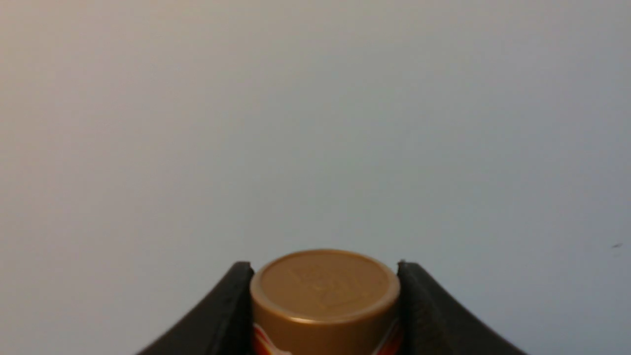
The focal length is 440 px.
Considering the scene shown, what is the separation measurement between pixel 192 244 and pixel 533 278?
245mm

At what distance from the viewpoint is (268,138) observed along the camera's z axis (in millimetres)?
290

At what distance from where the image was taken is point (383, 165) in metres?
0.297

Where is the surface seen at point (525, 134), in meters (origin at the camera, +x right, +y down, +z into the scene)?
(0.138, -0.033, 0.298)

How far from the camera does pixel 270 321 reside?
88mm

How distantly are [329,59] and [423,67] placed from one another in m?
0.060

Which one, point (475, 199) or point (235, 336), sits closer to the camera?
point (235, 336)

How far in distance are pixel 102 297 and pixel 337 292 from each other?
28.5 centimetres

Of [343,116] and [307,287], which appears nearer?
[307,287]

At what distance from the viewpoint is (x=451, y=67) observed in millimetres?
286

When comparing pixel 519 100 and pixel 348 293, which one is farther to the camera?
pixel 519 100

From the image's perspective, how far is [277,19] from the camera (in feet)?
0.905

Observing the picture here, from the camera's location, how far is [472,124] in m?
0.294

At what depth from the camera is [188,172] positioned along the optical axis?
0.295m

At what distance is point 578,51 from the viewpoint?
0.942ft

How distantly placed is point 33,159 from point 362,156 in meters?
0.214

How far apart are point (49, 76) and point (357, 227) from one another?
0.726ft

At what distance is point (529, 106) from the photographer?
0.965 feet

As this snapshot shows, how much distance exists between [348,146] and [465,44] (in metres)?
0.097

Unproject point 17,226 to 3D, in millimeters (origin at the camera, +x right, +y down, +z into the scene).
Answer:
(-205, 30, 305)

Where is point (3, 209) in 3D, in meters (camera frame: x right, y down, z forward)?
(-0.213, 0.018, 0.303)
